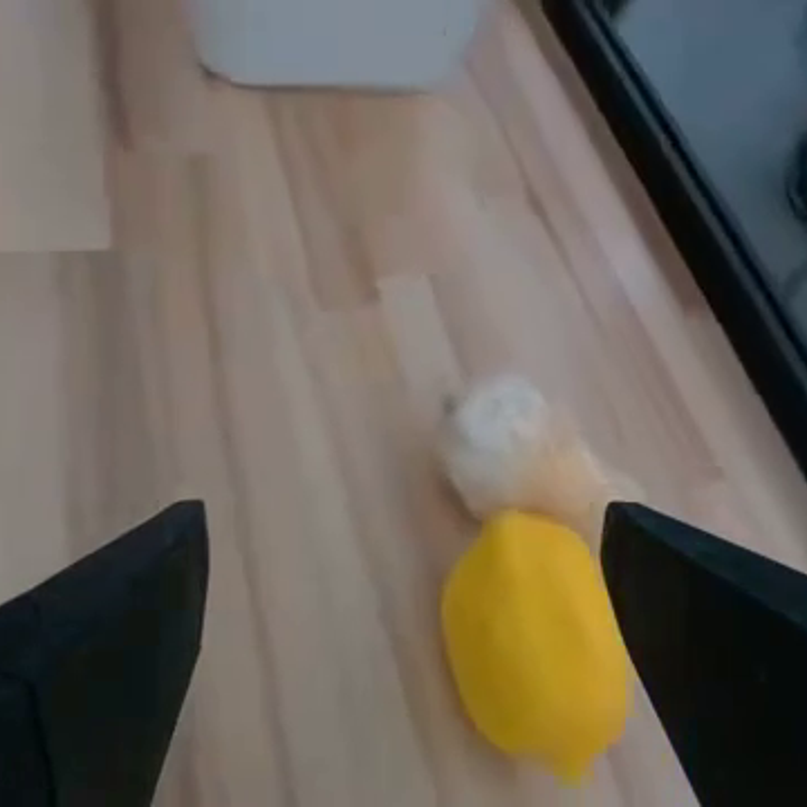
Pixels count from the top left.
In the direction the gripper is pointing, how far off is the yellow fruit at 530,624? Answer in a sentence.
Measured along the approach axis, the fingertips are short of the yellow fruit at 530,624 by 0.058 meters.
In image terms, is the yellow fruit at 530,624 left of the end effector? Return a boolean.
False
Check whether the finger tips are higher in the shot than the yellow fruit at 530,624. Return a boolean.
True.
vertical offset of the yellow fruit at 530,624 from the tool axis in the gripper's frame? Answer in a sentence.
In the gripper frame, the vertical correction needed to align with the yellow fruit at 530,624 is 0.060 meters down.
